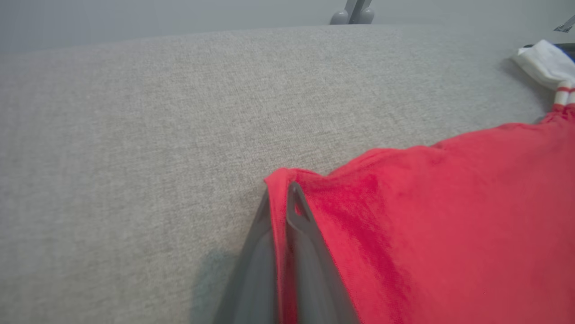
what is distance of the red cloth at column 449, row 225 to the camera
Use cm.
10.4 cm.
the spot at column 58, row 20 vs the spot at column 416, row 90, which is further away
The spot at column 58, row 20.
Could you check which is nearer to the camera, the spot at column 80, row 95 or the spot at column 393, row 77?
The spot at column 80, row 95.
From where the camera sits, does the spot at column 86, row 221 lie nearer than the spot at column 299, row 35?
Yes.
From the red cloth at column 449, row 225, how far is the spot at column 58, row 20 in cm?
53.4 cm.
